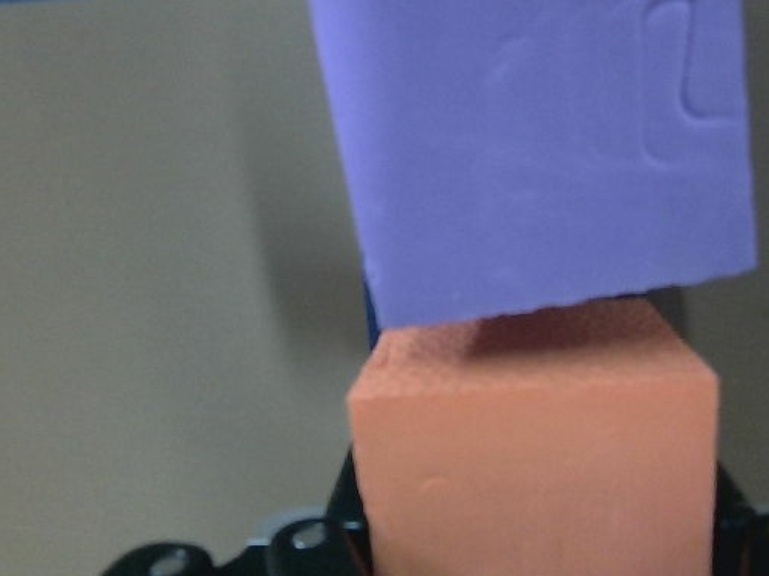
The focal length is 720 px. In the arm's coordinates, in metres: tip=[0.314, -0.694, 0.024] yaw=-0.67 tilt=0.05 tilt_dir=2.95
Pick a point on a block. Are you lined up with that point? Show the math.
Block: at (536, 448)
Going straight down, the gripper lands at: (528, 462)
Gap right in the image ≈ 0.001 m
Gap up in the image ≈ 0.025 m
Image right, in the arm's axes = (cos(yaw), sin(yaw)) = (cos(-0.67), sin(-0.67)) = (0.784, -0.621)
Image up, in the arm's axes = (-sin(yaw), cos(yaw)) = (0.621, 0.784)
Move = gap right * image right + gap up * image up = 0.001 * (0.784, -0.621) + 0.025 * (0.621, 0.784) = (0.016, 0.019) m
Target = tip + move = (0.314, -0.694) + (0.016, 0.019) = (0.330, -0.675) m
Length of the move = sqrt(0.016^2 + 0.019^2) = 0.025 m
Lined up (within 0.02 m)? 0.025 >= 0.02, so no
